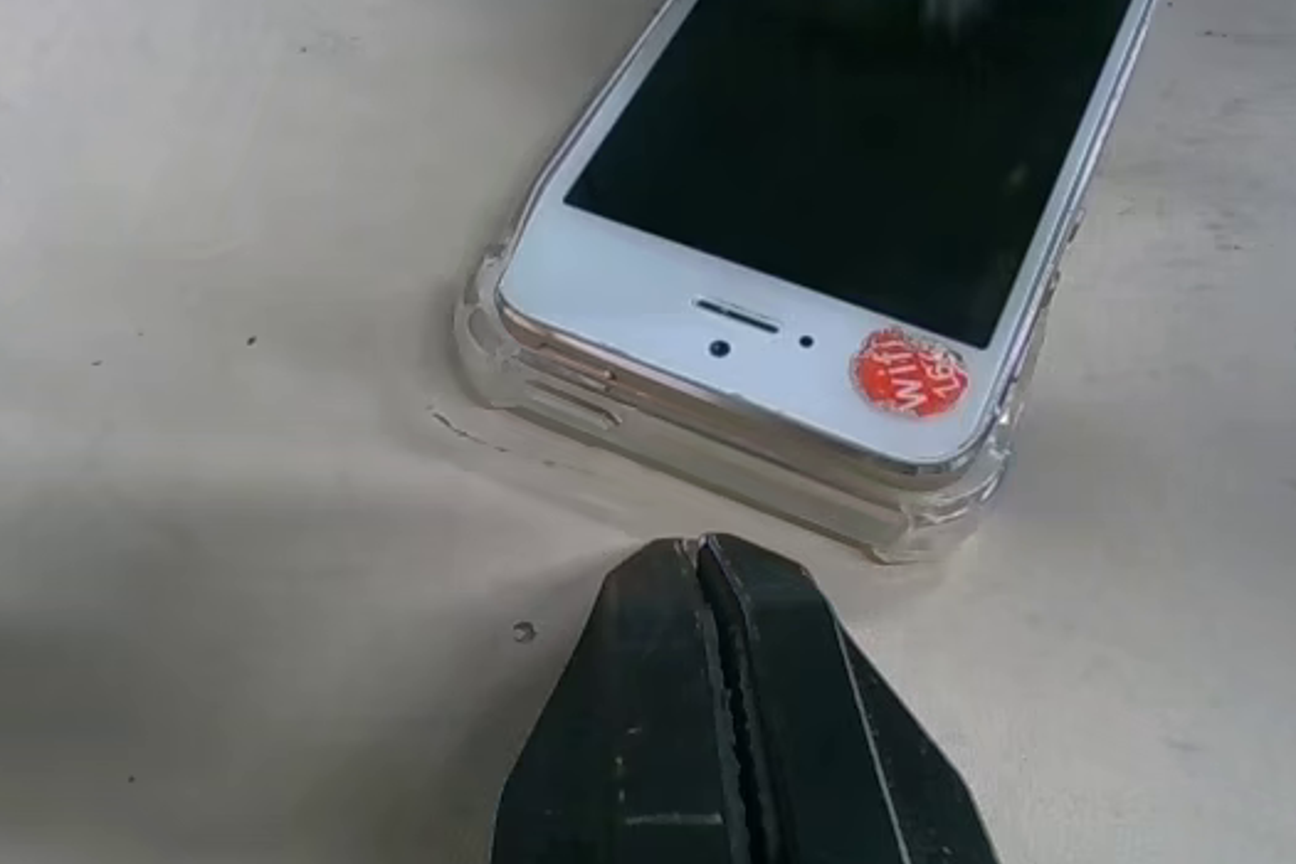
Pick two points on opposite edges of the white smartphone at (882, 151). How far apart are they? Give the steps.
True size ≈ 5.7 cm
Edge pixels: (629, 58), (1076, 223)
Size in pixels = √((1076 − 629)² + (223 − 58)²) = 476 px
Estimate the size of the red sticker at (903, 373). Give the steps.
True size ≈ 1.2 cm
Edge pixels: (854, 356), (961, 394)
Size in pixels = √((961 − 854)² + (394 − 356)²) = 114 px
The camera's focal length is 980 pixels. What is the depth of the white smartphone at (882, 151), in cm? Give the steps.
Depth = focal length × true size ÷ size in pixels = 980 × 5.7 ÷ 476 = 11.7 cm
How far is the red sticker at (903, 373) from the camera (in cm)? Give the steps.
Depth = focal length × true size ÷ size in pixels = 980 × 1.2 ÷ 114 = 10.3 cm
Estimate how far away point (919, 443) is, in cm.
9.8
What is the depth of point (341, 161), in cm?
12.4
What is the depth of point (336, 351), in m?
0.11
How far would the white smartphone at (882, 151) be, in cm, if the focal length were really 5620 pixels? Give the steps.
Depth = focal length × true size ÷ size in pixels = 5620 × 5.7 ÷ 476 = 67.3 cm
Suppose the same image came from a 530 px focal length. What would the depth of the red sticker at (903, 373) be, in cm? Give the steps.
Depth = focal length × true size ÷ size in pixels = 530 × 1.2 ÷ 114 = 5.6 cm
